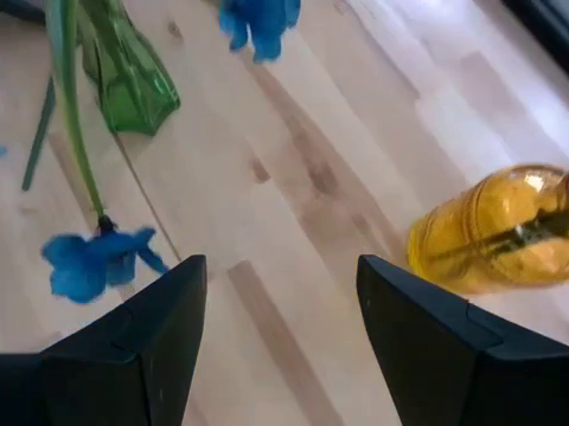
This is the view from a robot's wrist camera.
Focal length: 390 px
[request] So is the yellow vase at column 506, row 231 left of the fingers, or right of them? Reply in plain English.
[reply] Compared with the jaws, the yellow vase at column 506, row 231 is off to the right.
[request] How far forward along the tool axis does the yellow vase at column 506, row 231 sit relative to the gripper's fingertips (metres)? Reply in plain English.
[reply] The approach depth from the fingertips to the yellow vase at column 506, row 231 is about 0.08 m.
